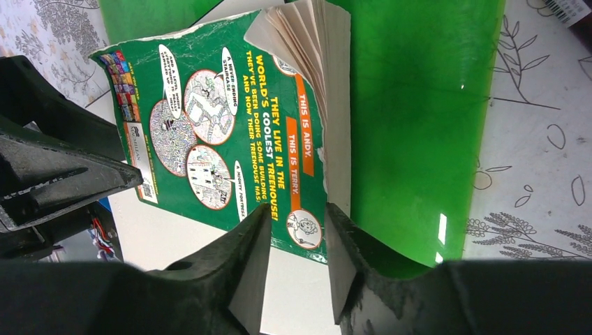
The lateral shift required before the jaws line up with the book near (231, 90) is 1.4 in left.
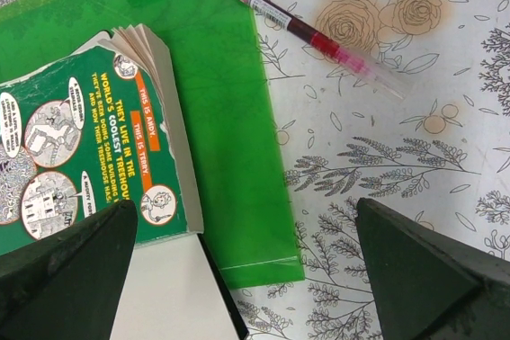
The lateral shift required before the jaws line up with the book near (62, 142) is 4.7 in left.
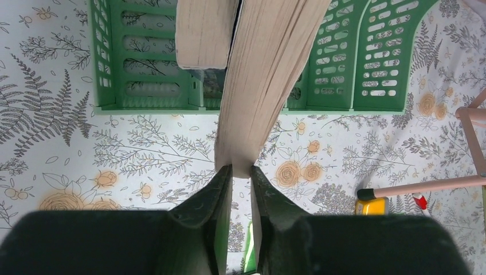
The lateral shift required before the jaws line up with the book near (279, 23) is 0.6 in right.
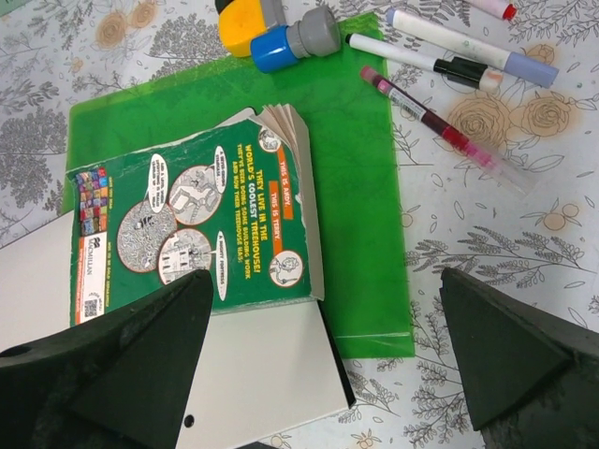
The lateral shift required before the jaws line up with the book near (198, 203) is 3.6 in left.
